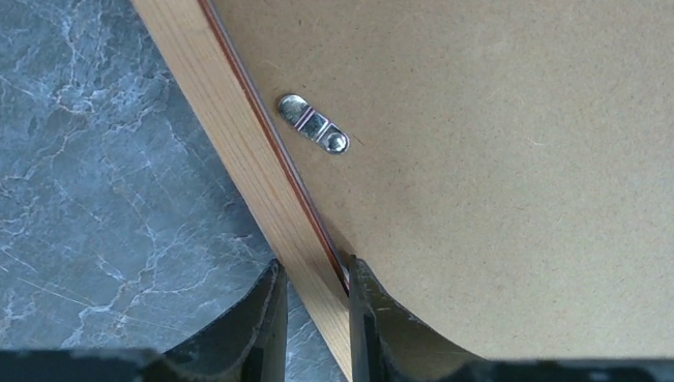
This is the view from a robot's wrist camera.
what is distance of the point at (629, 276) to the camera
(in cm) Use a full sentence. The depth at the point at (629, 276) is 16 centimetres.
Depth to the point at (130, 216), please. (in cm) Use a full sentence. In camera coordinates, the point at (130, 216) has a depth of 15 centimetres.
Range to the point at (317, 258)? (in cm) Use a full sentence. Relative to the camera, the point at (317, 258) sits at a depth of 14 centimetres.
i need the depth for the point at (452, 82)
(in cm) Use a full sentence. The z-distance from the camera to the point at (452, 82) is 13 centimetres.
Depth to the point at (661, 58), please. (in cm) Use a full sentence. The camera is separated from the point at (661, 58) by 14 centimetres.
Can you measure the point at (629, 276) to the point at (86, 179)? (in cm) Use a full sentence. Measured point to point, the point at (629, 276) and the point at (86, 179) are 19 centimetres apart.
What is the direct line distance between the point at (661, 58) and the point at (130, 216)? (in cm) Use a full sentence. A string stretched from the point at (661, 58) to the point at (130, 216) would measure 17 centimetres.
How long would a straight line from the point at (380, 142) to the point at (317, 258) be? (in cm) Use a full sentence. The segment joining the point at (380, 142) and the point at (317, 258) has a length of 4 centimetres.
